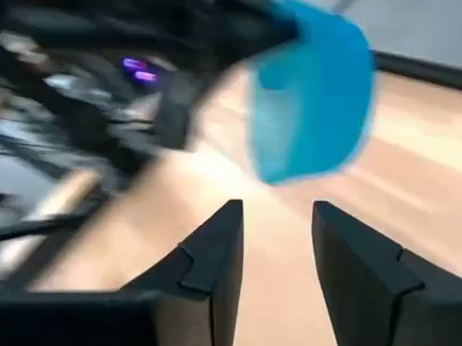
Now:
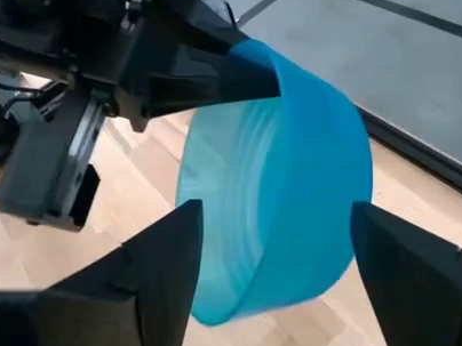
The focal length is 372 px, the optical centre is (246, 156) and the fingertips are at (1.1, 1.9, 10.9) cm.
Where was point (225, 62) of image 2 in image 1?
[266, 23]
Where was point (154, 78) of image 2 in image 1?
[223, 40]
